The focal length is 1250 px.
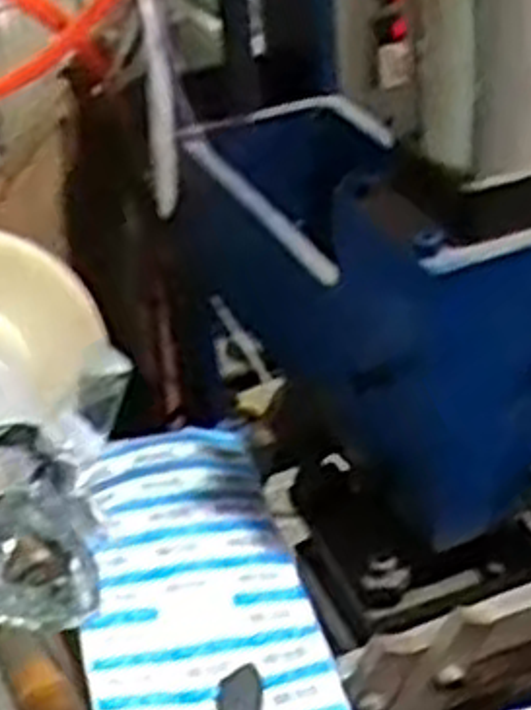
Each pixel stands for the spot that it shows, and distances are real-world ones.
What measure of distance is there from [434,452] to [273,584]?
104 millimetres

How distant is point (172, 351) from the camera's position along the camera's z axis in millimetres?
1009

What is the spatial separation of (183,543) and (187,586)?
0.031 meters

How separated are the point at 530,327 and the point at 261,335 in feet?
0.889

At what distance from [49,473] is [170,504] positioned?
191mm

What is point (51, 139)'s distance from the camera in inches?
32.71

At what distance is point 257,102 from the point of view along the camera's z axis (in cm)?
86.8

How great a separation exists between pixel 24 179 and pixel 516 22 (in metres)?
0.398

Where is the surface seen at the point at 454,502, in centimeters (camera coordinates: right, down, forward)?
(9.5, 7.4, 62.3)

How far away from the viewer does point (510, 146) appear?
545 millimetres

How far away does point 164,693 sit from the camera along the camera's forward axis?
55.3 cm

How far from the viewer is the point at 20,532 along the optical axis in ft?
1.454

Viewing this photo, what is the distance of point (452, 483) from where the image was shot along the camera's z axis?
2.033ft

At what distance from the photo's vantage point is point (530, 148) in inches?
21.64

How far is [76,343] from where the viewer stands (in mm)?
563

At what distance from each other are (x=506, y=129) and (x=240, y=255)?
10.71 inches

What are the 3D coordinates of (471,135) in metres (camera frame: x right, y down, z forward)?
(0.087, -0.091, 0.535)

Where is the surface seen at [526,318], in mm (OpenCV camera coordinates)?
(121, -17, 583)
